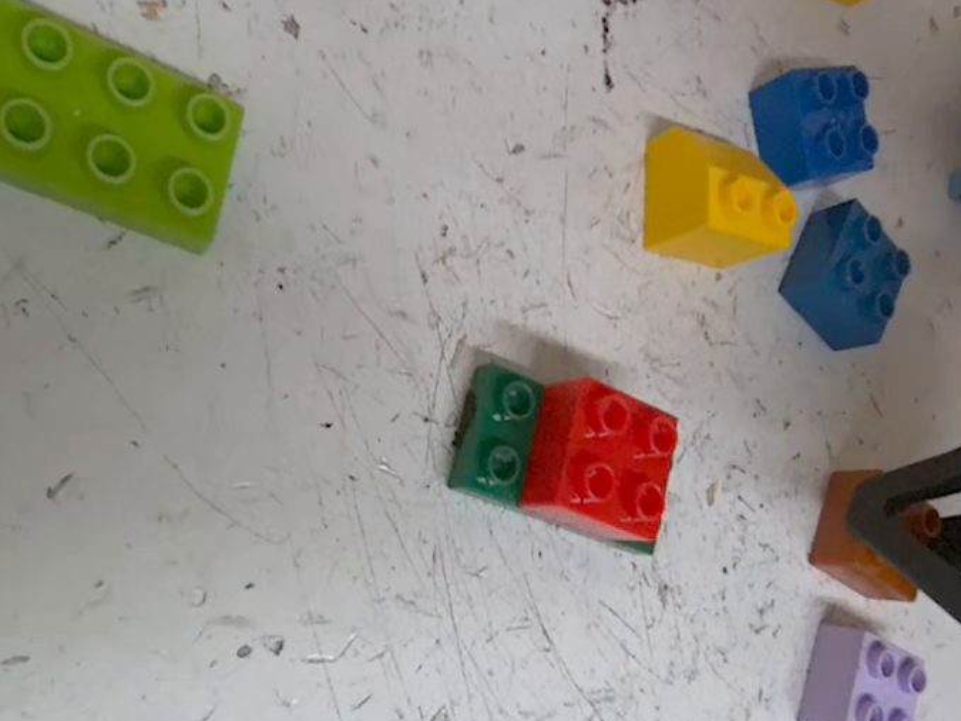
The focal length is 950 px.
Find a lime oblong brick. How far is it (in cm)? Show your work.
Position in the image: (14, 94)
Edges: (33, 192), (93, 30)
Apparent size = √((93 − 33)² + (192 − 30)²) = 173 px
True size ≈ 3.4 cm
Distance = focal length × true size ÷ apparent size = 950 × 3.4 ÷ 173 = 18.7 cm
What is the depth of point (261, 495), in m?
0.218
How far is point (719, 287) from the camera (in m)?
0.296
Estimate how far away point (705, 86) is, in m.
0.296
